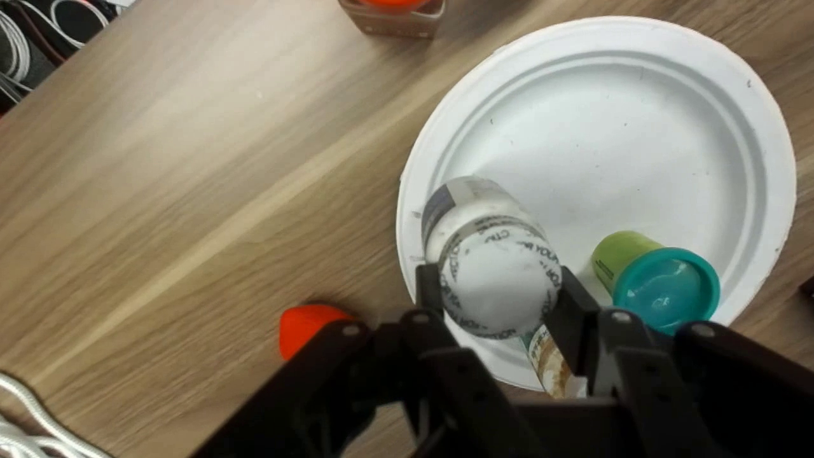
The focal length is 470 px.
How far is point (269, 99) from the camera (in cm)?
25.9
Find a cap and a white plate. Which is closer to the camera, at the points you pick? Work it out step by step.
Cap: pixel (500, 278), depth ≈ 15.0 cm
White plate: pixel (616, 146), depth ≈ 26.5 cm
Comparison: 15.0 < 26.5
Closer: cap
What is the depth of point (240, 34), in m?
0.25
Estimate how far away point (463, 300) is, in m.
0.15
